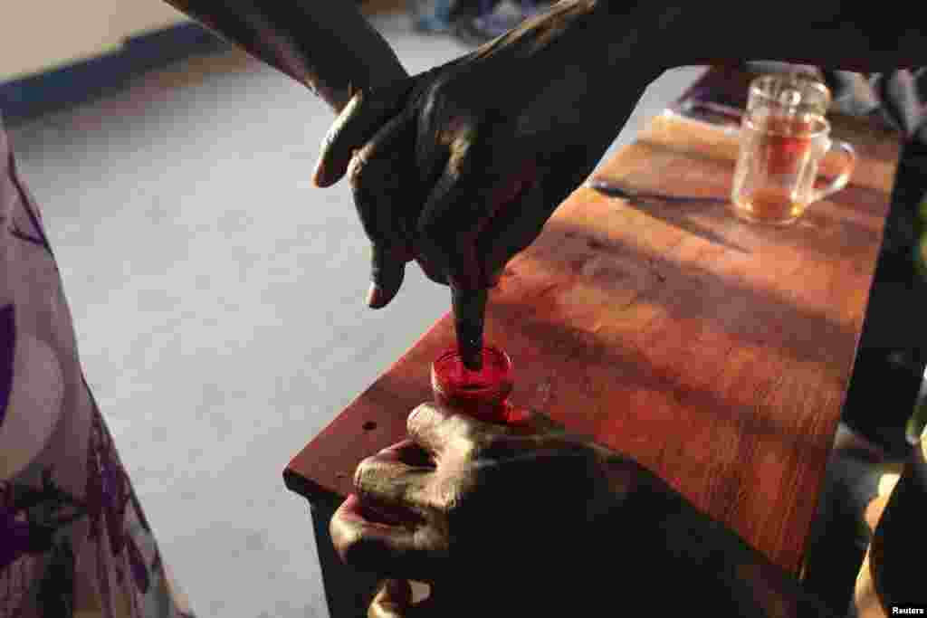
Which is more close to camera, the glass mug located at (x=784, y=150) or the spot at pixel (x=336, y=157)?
spot at pixel (x=336, y=157)
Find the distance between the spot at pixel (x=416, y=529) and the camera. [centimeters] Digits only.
63.8
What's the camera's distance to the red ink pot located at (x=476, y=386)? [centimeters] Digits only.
71.3
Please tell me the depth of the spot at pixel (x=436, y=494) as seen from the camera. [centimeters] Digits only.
63.5
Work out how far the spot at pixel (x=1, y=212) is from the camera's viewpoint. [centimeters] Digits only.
68.7
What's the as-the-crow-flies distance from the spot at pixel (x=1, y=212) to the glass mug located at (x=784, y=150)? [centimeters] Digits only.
59.3
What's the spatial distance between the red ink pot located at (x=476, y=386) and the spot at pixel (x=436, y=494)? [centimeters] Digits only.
9.4
